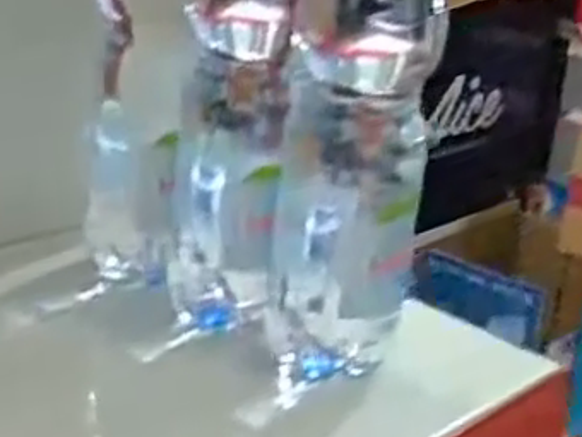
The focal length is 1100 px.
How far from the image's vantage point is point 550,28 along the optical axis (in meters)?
2.187

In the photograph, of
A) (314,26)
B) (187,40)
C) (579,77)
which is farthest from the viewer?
(579,77)

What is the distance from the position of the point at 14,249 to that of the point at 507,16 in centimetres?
183.7

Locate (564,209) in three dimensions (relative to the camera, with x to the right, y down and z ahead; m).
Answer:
(0.497, -0.015, 2.009)

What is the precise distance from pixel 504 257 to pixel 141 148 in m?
1.778

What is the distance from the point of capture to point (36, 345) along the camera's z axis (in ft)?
1.737

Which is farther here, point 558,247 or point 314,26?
point 558,247

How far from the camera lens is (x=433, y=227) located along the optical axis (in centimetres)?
252.5

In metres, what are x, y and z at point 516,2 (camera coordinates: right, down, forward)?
(0.455, -0.436, 2.249)

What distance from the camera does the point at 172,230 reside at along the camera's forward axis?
0.573 metres

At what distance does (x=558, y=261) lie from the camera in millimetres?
2052

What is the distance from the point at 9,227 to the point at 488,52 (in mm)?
1869

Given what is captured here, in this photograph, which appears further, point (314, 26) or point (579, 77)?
point (579, 77)

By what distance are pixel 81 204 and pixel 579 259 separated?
1552 mm

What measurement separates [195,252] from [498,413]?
170mm

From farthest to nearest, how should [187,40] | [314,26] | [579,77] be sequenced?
1. [579,77]
2. [187,40]
3. [314,26]

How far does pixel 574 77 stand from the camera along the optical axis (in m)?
2.052

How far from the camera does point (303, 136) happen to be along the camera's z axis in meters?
0.511

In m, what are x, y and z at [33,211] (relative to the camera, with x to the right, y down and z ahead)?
(-0.131, -0.003, 0.558)

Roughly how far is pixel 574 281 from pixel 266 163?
1.572m

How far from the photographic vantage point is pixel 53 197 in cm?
56.2

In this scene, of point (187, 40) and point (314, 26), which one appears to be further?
point (187, 40)

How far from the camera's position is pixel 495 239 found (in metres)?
2.287
